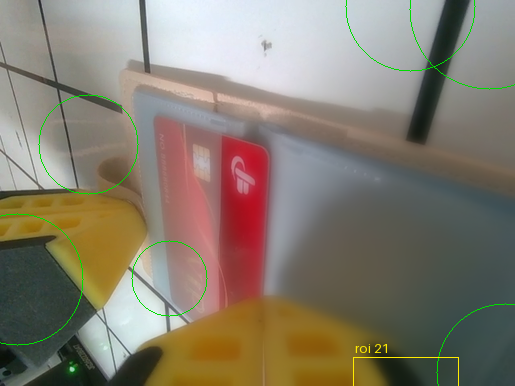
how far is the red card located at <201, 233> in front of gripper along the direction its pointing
around 1.1 in
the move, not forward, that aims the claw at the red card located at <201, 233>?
0.9 in left, then 0.4 in up
